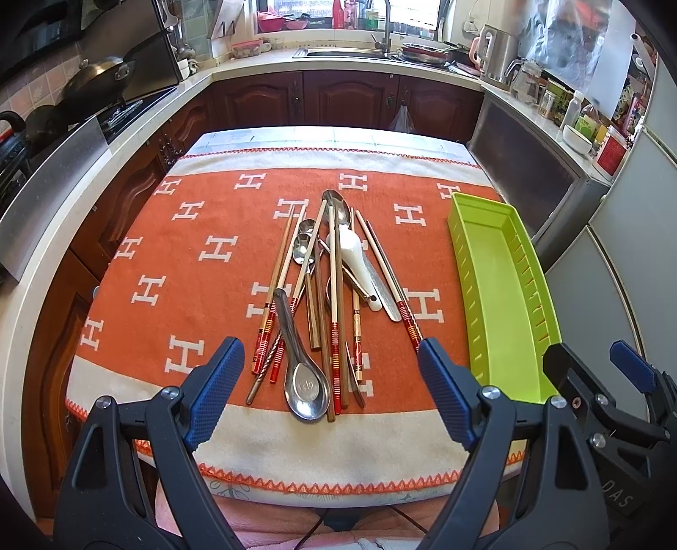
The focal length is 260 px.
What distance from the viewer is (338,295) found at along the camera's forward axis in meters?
0.272

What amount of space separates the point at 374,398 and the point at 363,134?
20.98 inches

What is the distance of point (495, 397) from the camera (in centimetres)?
6.8

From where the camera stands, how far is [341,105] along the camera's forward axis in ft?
2.921

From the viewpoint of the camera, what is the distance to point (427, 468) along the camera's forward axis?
179mm

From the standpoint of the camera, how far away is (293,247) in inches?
12.77

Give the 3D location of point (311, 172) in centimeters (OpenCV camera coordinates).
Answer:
(-3.4, -16.3, 43.2)

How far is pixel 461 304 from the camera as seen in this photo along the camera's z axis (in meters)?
0.287

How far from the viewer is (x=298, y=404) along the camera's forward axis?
217 millimetres

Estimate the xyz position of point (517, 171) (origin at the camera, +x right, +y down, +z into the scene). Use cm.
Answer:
(65.2, -33.0, 69.6)

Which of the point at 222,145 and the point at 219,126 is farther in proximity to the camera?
the point at 219,126

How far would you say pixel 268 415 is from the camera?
0.212 metres

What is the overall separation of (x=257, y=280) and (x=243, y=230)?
0.089m

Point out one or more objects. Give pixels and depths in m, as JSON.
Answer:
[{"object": "orange cloth", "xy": [191, 271], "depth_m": 0.307}, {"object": "steel spoon", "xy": [306, 386], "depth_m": 0.230}]

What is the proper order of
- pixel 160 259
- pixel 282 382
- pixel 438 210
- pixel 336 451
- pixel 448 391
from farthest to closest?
pixel 438 210 > pixel 160 259 > pixel 282 382 > pixel 336 451 > pixel 448 391

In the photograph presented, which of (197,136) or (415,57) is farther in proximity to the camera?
(415,57)

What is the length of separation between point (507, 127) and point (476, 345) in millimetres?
901

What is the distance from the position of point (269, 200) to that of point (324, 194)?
91mm
